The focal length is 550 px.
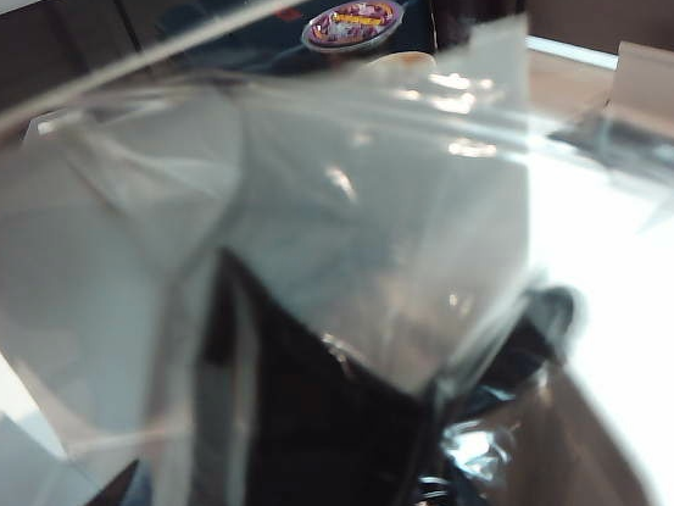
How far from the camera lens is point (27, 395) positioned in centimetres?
41.0

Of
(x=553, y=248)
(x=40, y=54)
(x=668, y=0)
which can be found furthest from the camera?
(x=40, y=54)

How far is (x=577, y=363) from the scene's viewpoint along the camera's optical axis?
324 mm

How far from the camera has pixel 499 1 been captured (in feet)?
2.045

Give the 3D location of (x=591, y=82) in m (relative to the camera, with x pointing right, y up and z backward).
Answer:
(0.265, 0.177, -0.575)

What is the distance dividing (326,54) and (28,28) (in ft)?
6.634

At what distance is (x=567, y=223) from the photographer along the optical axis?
41.9 cm

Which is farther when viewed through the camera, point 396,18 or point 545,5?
point 545,5

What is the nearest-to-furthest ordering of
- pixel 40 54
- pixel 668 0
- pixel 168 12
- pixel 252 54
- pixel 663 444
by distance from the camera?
1. pixel 663 444
2. pixel 668 0
3. pixel 252 54
4. pixel 168 12
5. pixel 40 54

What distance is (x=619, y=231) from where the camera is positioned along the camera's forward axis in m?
0.400

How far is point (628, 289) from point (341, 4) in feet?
1.373

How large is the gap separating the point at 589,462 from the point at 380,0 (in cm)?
45.1

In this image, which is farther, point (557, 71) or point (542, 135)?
point (557, 71)

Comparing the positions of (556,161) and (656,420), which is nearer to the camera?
(656,420)

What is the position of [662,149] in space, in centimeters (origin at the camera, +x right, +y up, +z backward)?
(27.3, 8.7, -46.2)

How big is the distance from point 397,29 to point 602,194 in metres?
0.229

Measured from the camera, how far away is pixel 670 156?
45.3 cm

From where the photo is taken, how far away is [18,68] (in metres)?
2.100

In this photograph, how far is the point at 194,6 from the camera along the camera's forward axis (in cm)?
78.7

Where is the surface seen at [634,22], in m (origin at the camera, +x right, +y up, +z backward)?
(0.278, 0.216, -0.517)

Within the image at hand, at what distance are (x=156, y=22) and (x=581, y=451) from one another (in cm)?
74.5

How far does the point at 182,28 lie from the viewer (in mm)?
716

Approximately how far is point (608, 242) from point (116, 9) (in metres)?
2.254
